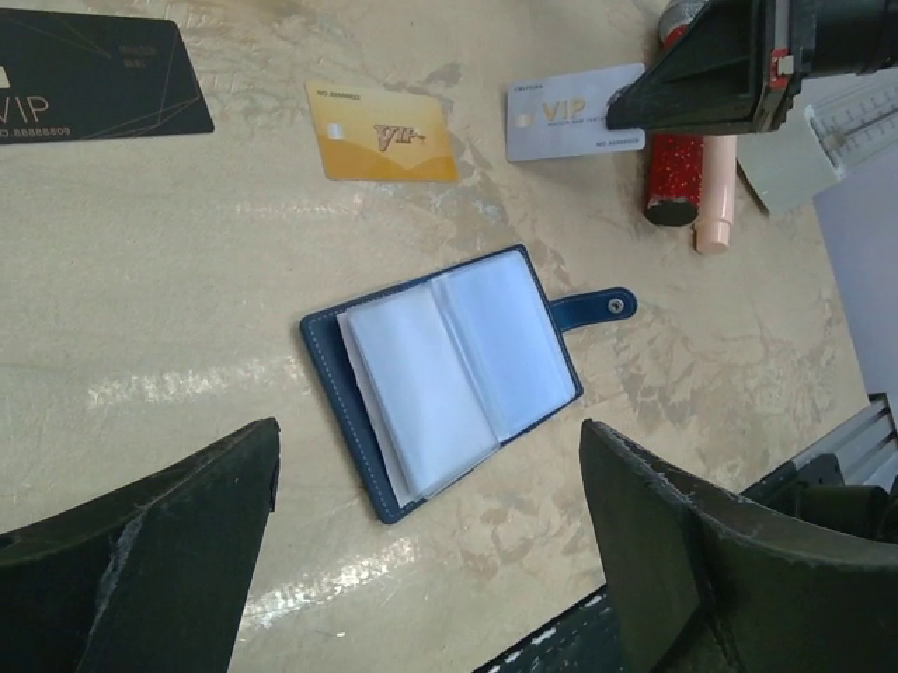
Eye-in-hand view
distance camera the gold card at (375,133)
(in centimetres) 29.6 cm
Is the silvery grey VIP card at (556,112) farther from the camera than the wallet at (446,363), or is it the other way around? The silvery grey VIP card
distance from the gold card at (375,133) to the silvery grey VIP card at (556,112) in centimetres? 12.2 cm
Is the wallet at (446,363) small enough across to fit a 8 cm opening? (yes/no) No
